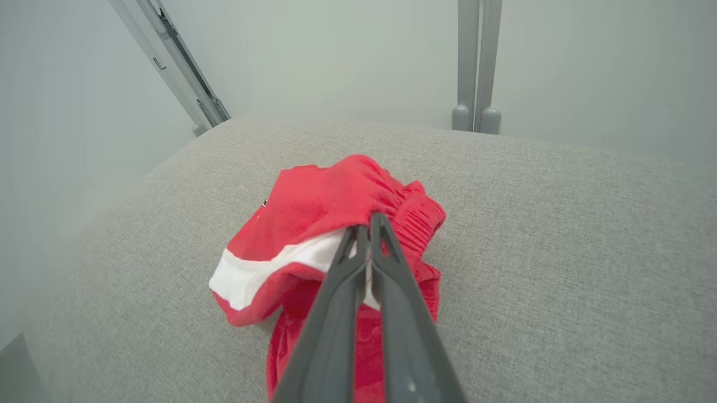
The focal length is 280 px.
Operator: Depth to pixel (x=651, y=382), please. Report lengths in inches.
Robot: About 5.8 inches.
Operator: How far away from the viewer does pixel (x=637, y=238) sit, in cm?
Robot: About 20.9 centimeters.
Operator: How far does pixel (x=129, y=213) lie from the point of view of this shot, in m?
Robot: About 0.414 meters.
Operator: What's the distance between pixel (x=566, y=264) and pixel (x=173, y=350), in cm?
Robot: About 33.5 centimeters.
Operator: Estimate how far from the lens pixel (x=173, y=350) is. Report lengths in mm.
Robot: About 241 millimeters.
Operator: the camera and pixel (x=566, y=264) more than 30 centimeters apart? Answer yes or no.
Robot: No.
